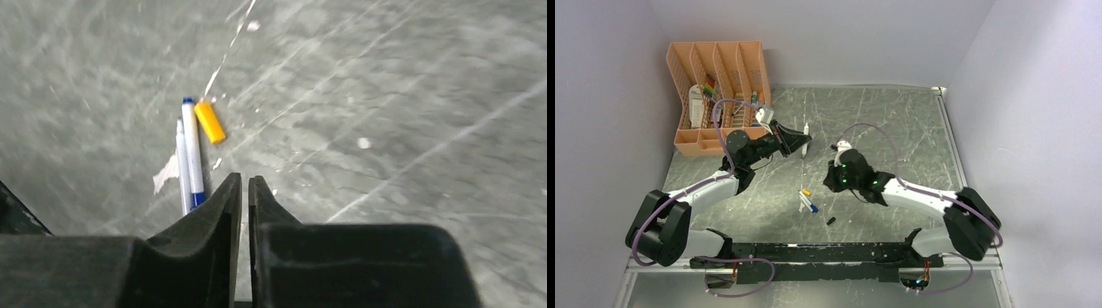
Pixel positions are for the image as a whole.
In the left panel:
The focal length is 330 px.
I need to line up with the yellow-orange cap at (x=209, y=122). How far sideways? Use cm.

Looks like 3 cm to the left.

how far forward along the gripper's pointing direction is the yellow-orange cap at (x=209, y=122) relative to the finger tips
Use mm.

I'd say 84 mm.

